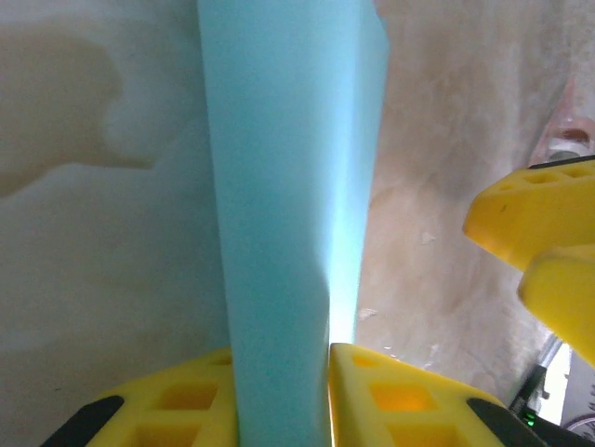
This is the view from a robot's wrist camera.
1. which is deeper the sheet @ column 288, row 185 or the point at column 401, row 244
the point at column 401, row 244
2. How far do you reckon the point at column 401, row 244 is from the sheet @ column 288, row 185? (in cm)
11.2cm
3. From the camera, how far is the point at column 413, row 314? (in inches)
7.1in
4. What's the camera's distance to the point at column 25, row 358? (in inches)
2.8in
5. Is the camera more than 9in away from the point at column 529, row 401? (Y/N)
Y
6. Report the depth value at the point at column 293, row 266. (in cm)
6.1cm
